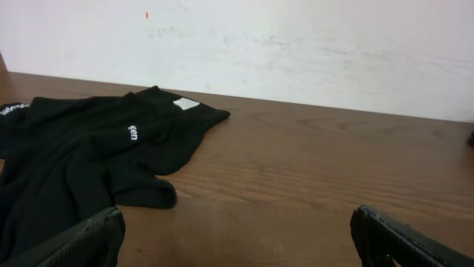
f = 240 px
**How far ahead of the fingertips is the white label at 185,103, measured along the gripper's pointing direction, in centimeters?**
about 41.3 cm

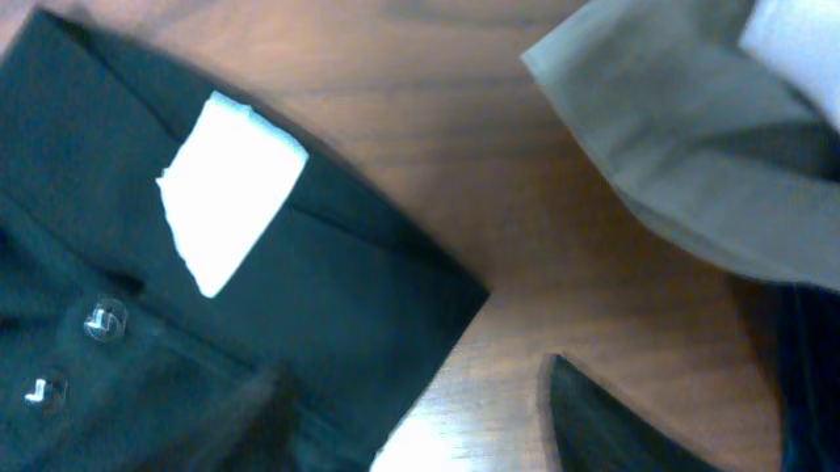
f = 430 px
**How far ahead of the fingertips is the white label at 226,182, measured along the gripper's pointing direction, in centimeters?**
about 8.0 cm

